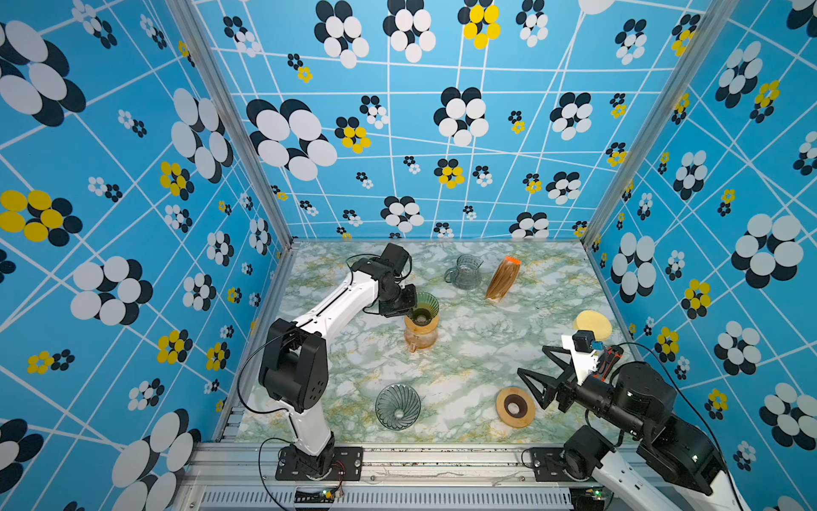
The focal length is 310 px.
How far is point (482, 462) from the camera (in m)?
0.767
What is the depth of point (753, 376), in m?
0.652
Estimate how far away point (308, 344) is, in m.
0.466
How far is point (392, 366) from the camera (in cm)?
91.7
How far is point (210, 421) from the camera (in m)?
0.861
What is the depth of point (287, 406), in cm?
51.9
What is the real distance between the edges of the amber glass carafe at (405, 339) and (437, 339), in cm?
9.8
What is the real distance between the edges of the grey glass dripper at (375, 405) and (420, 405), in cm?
11.1
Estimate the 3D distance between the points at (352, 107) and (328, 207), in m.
0.379
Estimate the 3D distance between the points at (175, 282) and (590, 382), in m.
0.898
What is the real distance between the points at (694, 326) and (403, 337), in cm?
77.1
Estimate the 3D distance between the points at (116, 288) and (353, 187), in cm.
69.6
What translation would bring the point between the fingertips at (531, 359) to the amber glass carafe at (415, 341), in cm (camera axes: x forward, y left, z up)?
31.2, 24.4, -3.6
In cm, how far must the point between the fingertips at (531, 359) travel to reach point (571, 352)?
11.0
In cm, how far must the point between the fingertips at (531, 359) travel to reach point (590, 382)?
11.8
